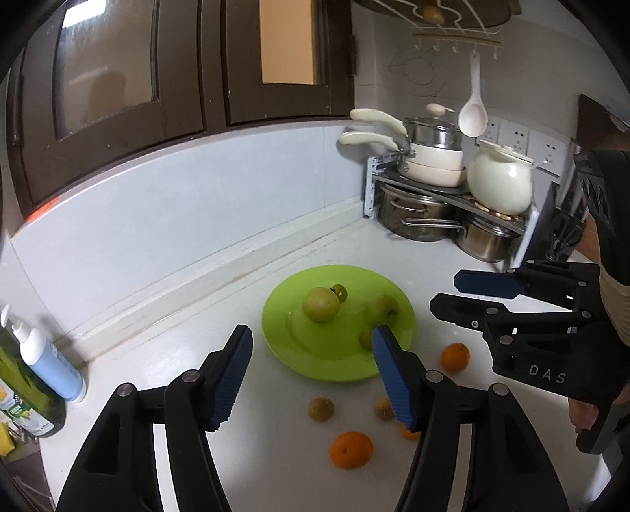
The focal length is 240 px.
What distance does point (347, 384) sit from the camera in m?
0.270

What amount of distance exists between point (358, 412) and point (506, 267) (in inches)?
19.12

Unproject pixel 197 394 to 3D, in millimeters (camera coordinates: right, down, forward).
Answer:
(-39, 43, 67)

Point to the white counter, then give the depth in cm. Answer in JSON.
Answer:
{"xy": [177, 354], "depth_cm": 30.3}

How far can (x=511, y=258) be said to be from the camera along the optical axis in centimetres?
43.3

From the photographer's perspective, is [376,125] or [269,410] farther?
[376,125]

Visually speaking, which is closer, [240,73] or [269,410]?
[269,410]

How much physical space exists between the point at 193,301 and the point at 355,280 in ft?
0.939

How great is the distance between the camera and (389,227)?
568 millimetres

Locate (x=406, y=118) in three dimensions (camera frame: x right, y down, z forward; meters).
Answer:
(0.218, -0.343, 0.453)

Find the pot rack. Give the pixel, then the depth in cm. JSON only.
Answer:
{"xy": [451, 197], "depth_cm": 43.1}

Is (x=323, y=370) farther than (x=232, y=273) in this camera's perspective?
No

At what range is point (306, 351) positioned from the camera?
0.302 meters

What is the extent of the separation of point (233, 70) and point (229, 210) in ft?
0.887

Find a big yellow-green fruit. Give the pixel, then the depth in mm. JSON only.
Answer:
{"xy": [321, 304], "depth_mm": 322}

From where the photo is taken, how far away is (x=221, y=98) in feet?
1.090

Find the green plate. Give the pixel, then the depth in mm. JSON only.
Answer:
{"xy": [310, 354], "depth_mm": 298}

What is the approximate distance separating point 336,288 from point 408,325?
4.81 inches

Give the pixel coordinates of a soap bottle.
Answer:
(51, 362)

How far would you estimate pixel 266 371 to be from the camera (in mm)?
288

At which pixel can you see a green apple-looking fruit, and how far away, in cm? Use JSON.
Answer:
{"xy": [382, 309], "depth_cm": 30.9}

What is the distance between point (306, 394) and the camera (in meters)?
0.261

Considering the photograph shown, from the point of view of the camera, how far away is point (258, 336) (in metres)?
0.335
